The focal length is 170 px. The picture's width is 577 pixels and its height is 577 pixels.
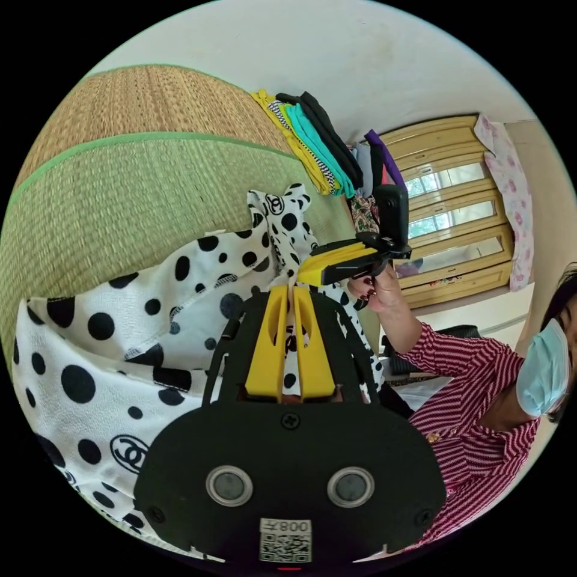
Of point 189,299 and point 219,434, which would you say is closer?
point 219,434

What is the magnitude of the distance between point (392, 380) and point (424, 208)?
1544 millimetres

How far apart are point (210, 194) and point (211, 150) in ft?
0.259

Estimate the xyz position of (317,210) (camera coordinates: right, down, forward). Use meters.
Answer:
(0.069, -0.217, 0.409)

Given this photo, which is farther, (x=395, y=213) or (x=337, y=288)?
(x=337, y=288)

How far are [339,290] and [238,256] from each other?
0.806 feet

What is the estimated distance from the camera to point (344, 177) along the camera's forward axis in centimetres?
40.2

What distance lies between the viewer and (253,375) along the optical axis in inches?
2.61

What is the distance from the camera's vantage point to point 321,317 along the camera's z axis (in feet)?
0.311

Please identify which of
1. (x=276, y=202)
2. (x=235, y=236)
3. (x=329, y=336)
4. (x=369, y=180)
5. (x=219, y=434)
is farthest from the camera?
(x=369, y=180)

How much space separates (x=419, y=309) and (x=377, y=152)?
172.4cm

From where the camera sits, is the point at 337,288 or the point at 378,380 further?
the point at 378,380

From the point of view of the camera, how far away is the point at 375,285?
225 mm

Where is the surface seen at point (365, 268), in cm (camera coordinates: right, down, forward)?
(7.9, -2.6, 17.0)

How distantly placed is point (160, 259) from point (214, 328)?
7.4cm

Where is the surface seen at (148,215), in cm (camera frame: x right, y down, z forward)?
(-11.7, -6.4, 9.9)

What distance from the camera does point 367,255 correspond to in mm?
167

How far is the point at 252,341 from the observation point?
8.1 centimetres

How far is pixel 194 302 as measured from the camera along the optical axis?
0.121 metres

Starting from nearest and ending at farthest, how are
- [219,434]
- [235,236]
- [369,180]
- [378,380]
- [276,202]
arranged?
[219,434] → [235,236] → [276,202] → [378,380] → [369,180]

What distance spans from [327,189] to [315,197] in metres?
0.048

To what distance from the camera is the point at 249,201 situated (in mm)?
199

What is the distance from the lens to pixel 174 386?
8.9cm
